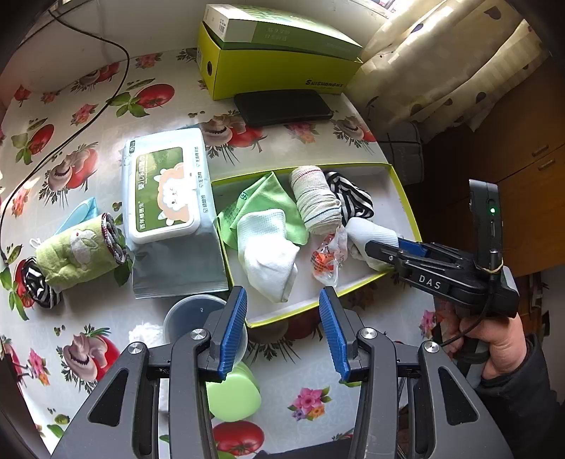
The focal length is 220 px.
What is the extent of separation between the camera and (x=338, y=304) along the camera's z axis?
0.329 feet

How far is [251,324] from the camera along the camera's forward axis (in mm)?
188

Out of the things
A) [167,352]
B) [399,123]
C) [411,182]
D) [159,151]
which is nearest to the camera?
[167,352]

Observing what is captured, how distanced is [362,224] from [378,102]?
1.265 feet

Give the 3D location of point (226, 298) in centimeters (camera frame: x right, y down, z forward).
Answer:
(-5.4, 6.7, 19.9)

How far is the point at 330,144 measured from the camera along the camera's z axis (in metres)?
0.331

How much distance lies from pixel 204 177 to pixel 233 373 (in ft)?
0.573

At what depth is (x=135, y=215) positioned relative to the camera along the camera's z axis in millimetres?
152

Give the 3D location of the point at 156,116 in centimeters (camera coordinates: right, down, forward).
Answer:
(-18.7, -17.0, 25.2)

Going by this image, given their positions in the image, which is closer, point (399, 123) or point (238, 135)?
point (238, 135)

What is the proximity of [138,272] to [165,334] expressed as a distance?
0.062 meters

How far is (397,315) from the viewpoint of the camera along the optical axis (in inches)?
11.06

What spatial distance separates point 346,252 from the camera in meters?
0.232

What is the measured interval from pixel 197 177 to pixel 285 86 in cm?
26.1

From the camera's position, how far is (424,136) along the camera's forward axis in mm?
688

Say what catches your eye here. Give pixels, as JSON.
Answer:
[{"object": "towel roll", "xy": [79, 253]}]

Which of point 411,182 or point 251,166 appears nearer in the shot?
point 251,166

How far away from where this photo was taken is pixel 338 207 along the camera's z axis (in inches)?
9.27
